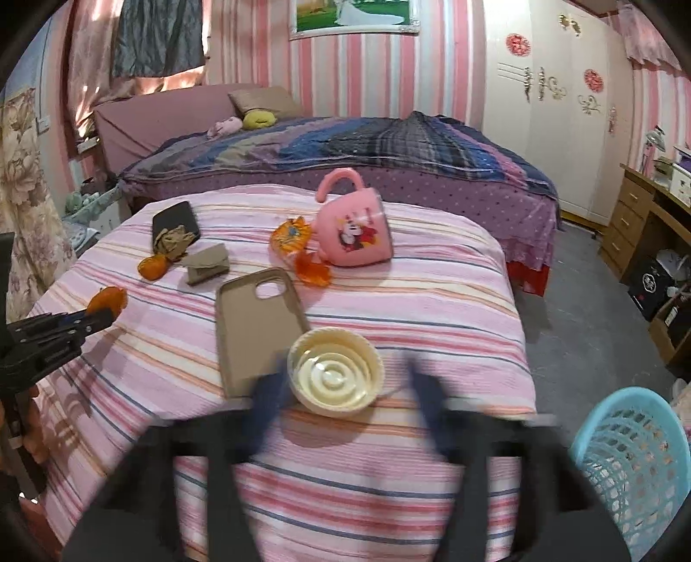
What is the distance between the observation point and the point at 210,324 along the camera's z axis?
0.218m

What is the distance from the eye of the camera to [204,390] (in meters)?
0.166

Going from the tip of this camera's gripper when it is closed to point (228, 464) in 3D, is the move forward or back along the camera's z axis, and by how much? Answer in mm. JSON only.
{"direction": "back", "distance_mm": 79}

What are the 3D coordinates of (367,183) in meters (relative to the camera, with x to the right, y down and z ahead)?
(0.068, -0.313, 0.790)

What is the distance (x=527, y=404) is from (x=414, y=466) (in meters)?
0.099

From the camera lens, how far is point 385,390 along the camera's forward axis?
16.7 centimetres

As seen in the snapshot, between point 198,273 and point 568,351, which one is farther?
point 568,351

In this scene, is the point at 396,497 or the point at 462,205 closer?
the point at 396,497

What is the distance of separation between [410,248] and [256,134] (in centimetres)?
131.8

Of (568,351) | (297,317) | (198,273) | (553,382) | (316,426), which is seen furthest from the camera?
(568,351)

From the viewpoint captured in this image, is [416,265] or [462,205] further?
[462,205]

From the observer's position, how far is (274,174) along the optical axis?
0.843m

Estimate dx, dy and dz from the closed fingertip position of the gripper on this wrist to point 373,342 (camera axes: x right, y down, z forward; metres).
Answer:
(0.020, 0.008, 0.069)

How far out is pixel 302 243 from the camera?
10.21 inches

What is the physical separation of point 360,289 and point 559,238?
1972mm

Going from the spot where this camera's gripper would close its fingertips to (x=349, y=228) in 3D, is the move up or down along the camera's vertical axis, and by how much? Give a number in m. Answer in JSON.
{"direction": "up", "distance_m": 0.088}

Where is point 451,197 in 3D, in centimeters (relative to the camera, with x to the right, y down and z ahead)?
(32.2, -26.1, 73.6)

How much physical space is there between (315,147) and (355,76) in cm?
201.5

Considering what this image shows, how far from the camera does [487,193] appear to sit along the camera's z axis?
68.9cm

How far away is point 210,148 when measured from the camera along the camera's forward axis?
1.054 meters

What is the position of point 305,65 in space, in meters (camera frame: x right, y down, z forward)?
(-0.429, -2.289, 2.069)

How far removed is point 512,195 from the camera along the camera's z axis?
2.174 ft

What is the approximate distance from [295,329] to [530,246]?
0.832 meters

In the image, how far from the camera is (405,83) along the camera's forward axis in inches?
78.84

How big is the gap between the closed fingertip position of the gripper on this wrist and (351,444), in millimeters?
61

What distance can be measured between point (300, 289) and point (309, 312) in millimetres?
34

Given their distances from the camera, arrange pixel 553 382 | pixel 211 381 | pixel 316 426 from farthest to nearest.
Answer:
pixel 553 382 > pixel 211 381 > pixel 316 426
